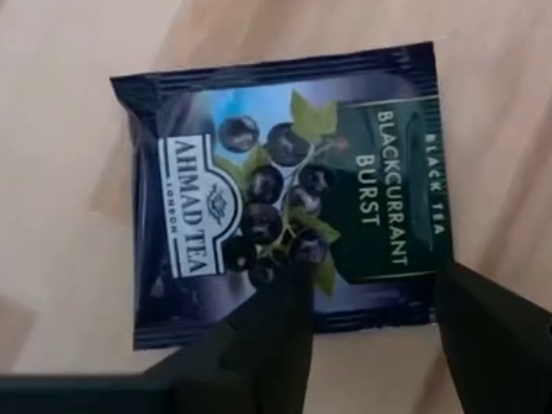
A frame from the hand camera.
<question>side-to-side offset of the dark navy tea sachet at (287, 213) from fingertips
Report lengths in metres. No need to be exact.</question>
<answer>0.02 metres left, more or less.</answer>
